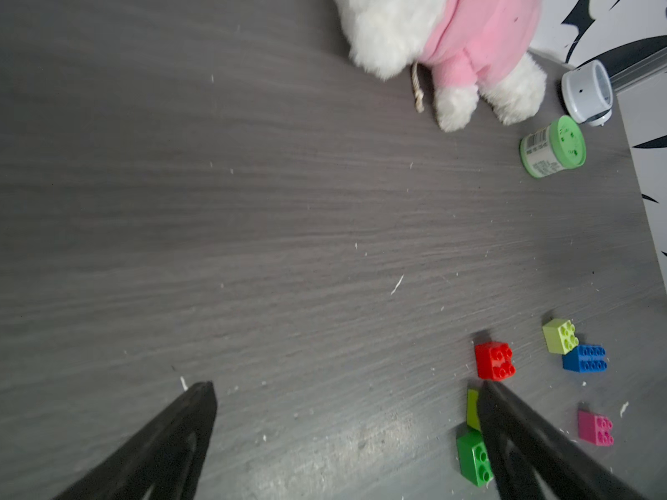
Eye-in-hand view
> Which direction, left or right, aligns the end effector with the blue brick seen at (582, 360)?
right
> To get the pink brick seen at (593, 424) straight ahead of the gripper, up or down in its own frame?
down
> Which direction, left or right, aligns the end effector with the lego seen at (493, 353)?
right
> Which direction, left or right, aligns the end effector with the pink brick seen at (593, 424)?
right
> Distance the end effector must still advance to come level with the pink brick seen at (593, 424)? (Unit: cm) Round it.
15 cm
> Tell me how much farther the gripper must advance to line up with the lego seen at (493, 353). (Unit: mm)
146 mm
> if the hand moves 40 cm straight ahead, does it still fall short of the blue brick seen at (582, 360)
no
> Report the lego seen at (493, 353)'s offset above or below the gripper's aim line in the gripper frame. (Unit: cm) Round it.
14 cm down
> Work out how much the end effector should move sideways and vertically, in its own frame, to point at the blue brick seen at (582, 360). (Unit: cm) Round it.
31 cm to the right, then 20 cm down
